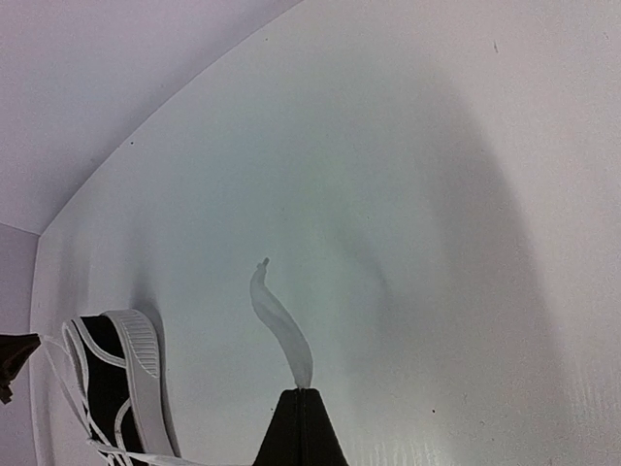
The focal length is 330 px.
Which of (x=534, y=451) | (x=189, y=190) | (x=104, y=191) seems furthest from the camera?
(x=104, y=191)

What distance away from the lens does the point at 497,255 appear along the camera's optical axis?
0.527 ft

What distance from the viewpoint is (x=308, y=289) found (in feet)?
0.722

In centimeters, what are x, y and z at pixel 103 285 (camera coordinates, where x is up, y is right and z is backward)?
(-7.0, -26.8, -38.8)

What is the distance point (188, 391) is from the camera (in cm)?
25.5

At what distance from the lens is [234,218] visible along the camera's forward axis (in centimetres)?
27.7

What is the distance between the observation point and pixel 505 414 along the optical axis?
13.4 centimetres

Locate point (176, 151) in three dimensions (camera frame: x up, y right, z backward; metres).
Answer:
(0.095, -0.149, -0.363)

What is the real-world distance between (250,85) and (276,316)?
0.762 feet

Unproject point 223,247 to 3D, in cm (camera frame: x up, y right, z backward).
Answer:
(-1.1, -6.7, -27.5)

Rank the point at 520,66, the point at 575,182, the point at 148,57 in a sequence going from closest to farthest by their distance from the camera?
the point at 575,182 → the point at 520,66 → the point at 148,57

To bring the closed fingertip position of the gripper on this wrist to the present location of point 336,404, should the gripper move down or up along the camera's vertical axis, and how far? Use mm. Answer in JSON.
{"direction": "down", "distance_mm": 53}

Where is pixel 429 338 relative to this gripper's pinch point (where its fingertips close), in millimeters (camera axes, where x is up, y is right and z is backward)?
(-6, 70, -76)

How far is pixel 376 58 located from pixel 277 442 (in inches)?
10.49

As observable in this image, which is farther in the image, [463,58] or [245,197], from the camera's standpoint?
[245,197]

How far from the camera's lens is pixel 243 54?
13.67 inches

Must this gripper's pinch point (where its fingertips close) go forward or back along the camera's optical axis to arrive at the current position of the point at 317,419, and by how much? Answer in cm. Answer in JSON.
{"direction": "back", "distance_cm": 1.9}

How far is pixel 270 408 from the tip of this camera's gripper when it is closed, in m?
0.138

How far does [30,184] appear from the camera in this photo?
20.49 inches

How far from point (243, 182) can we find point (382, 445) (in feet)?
0.747

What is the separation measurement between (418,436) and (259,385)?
0.115 metres

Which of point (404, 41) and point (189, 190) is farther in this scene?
point (189, 190)

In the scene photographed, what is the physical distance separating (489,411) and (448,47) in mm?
243

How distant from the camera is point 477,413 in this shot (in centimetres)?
14.3

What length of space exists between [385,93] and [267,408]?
0.242 meters

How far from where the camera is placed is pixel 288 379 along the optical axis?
21.0 cm
